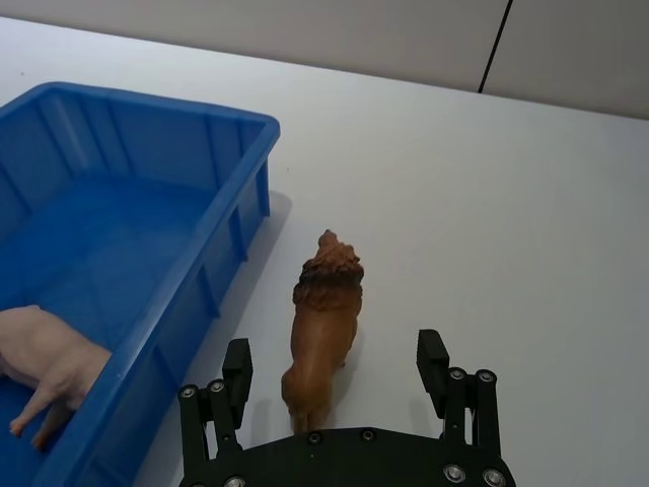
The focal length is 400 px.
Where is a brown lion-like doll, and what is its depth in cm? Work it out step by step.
Location: (321, 323)
Edges: (292, 328), (355, 336)
Size in pixels = √((355 − 292)² + (336 − 328)²) = 64 px
Real size ≈ 3.0 cm
Depth = focal length × real size / size in pixels = 400 × 3.0 / 64 = 18.8 cm
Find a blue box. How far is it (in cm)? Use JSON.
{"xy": [150, 100], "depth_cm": 27.5}
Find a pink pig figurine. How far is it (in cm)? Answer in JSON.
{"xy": [46, 369], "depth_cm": 17.7}
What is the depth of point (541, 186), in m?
0.347
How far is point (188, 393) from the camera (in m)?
0.147
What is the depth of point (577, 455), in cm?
19.8
